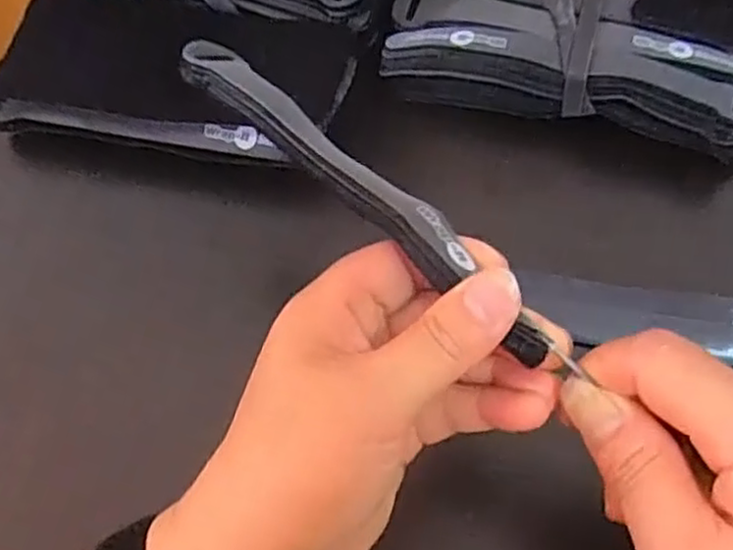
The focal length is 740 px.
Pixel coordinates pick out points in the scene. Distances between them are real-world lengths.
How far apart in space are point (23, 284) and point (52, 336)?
35mm

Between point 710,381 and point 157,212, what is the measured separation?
30.0 cm

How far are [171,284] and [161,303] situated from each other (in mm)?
12

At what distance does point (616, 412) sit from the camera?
0.749 feet

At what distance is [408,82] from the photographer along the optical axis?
41.4 cm

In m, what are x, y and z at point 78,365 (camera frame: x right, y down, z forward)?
(-0.148, 0.047, 0.380)

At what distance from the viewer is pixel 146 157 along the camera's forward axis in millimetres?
412

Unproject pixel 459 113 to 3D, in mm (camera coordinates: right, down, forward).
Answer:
(52, -90, 410)

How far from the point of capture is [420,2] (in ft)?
1.368

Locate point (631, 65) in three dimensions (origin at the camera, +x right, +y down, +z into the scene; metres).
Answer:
(0.136, -0.107, 0.378)

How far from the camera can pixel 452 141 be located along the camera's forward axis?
415mm

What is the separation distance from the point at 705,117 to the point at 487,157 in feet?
0.367

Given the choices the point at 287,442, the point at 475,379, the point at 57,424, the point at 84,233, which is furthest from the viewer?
the point at 84,233

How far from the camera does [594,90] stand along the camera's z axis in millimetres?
383

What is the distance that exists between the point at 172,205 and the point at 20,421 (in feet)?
0.444

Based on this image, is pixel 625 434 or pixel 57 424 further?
pixel 57 424

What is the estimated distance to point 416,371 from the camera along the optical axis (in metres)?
0.224

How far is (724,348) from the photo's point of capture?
1.110 feet

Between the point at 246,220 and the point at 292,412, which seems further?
the point at 246,220

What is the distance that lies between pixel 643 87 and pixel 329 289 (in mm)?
221

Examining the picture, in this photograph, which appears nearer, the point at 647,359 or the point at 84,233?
the point at 647,359

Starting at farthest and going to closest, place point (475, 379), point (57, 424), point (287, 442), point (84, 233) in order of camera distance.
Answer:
point (84, 233) > point (57, 424) > point (475, 379) > point (287, 442)

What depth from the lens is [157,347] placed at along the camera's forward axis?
39.5 cm
